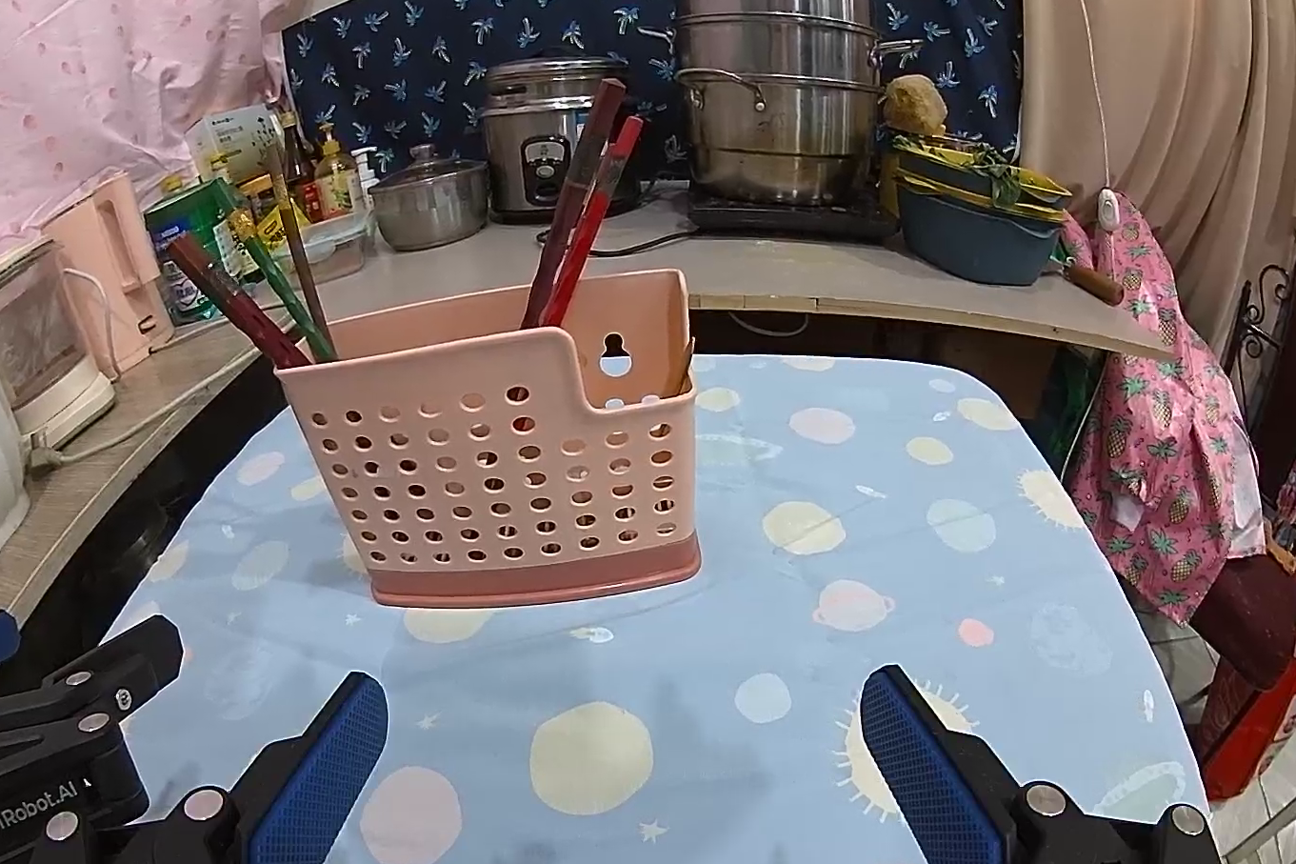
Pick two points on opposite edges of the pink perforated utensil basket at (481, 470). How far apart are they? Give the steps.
True size ≈ 16.0 cm
Edges: (477, 293), (513, 604)
Size in pixels = √((513 − 477)² + (604 − 293)²) = 313 px
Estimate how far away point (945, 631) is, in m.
0.264
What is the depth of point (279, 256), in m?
0.674
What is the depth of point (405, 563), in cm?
29.5
